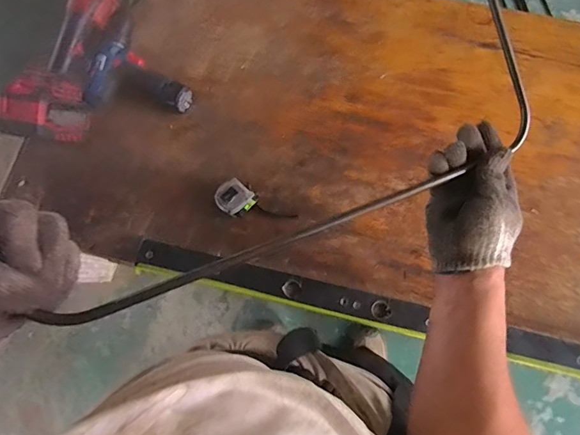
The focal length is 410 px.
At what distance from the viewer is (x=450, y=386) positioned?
36.9cm

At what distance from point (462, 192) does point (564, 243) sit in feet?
1.179

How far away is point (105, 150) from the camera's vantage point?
2.634 feet

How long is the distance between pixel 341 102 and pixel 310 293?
0.351 m

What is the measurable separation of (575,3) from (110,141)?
181.8cm

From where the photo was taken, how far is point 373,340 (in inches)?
52.07

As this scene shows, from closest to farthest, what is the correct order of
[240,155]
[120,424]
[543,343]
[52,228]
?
[120,424] < [52,228] < [543,343] < [240,155]

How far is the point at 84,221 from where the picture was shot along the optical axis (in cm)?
78.3

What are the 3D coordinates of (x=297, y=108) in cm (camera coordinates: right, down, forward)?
(1.8, -20.3, 76.4)

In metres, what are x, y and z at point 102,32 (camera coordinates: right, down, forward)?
(-0.334, -0.339, 0.811)

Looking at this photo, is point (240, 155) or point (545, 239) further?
point (240, 155)

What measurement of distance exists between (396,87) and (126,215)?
53.4 centimetres

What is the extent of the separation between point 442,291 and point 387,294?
261mm

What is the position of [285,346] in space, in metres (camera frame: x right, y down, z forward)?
(-0.002, 0.134, 0.439)

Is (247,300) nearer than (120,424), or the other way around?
(120,424)

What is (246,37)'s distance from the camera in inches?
32.22

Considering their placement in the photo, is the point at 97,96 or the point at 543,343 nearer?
the point at 543,343

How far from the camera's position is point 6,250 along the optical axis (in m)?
0.337

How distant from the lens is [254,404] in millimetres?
333

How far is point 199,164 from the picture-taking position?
77.1 centimetres

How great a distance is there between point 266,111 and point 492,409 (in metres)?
0.608

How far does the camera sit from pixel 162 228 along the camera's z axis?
29.95 inches

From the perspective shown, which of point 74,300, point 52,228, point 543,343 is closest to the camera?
point 52,228
